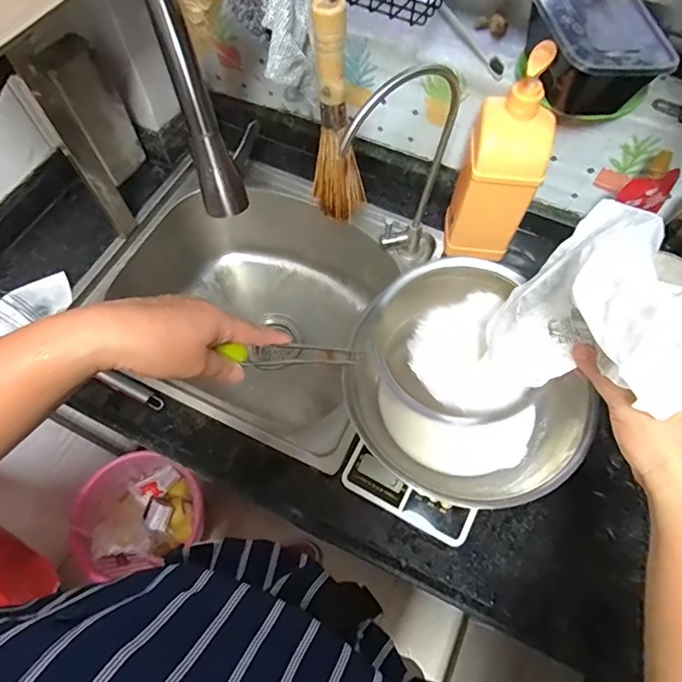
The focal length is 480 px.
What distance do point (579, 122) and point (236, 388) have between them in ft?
2.056

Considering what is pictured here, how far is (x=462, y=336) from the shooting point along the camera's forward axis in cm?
50.5

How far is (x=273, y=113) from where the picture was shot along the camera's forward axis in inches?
30.77

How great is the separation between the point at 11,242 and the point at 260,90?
44.6 cm

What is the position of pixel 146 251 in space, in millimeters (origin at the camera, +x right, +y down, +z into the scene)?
(-311, -143, 765)

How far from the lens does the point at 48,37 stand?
62.2cm

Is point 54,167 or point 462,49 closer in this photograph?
point 462,49

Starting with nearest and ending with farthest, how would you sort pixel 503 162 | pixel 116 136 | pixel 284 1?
pixel 284 1 → pixel 503 162 → pixel 116 136

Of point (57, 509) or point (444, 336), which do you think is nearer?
point (444, 336)

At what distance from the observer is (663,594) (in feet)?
0.955

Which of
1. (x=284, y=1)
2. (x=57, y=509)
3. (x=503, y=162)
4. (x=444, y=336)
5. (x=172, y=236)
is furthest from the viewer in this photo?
(x=57, y=509)

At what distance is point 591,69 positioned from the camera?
1.541 ft

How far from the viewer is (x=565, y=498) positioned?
0.561 m

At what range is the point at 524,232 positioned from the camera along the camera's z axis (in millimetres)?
727

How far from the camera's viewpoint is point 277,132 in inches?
31.88

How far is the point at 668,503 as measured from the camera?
300 mm

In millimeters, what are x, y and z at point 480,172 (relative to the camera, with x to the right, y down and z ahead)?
(166, -201, 568)

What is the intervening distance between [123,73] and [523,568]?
0.831 meters

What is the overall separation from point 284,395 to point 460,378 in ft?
1.322

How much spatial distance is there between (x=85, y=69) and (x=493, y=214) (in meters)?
0.570

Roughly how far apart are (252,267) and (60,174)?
344 millimetres

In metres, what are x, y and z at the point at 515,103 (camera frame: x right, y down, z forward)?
(0.195, -0.265, 0.531)

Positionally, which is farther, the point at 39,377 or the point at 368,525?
the point at 368,525
